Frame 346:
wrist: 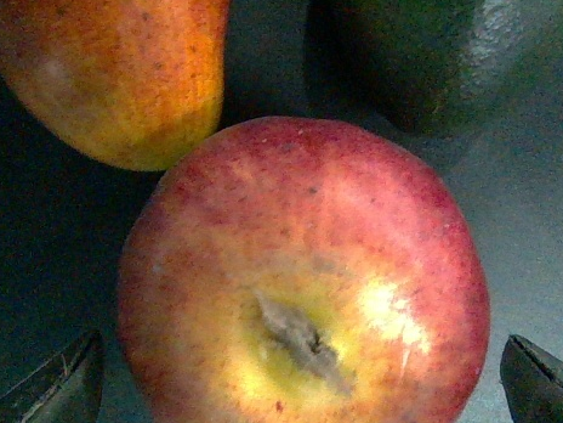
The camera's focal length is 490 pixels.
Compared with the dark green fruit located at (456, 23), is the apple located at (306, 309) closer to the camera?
yes
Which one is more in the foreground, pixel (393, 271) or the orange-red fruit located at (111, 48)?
pixel (393, 271)
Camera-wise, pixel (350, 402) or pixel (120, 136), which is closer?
pixel (350, 402)
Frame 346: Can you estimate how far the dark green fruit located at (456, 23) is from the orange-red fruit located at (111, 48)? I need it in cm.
7.1 cm
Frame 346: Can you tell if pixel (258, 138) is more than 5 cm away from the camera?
yes
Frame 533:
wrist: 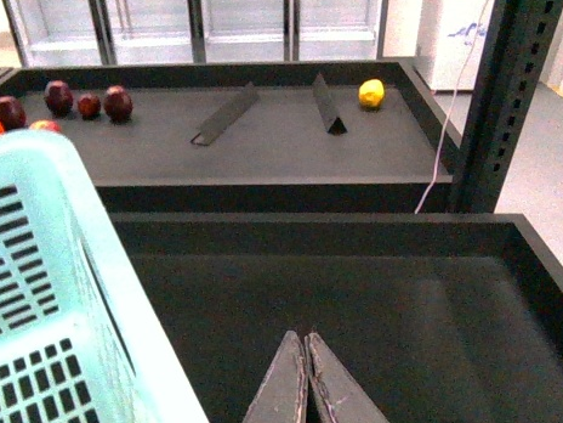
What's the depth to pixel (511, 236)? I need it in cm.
76.9 cm
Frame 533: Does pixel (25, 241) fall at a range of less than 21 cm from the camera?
no
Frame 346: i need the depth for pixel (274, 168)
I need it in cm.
8.0 cm
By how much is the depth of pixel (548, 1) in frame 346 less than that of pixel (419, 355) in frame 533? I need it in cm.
52.9 cm
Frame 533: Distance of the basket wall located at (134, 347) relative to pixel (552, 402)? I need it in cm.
54.9 cm
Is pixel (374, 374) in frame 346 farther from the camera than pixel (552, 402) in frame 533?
no
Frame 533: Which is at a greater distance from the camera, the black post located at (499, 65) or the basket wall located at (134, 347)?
the black post
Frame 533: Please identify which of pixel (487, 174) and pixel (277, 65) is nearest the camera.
pixel (487, 174)
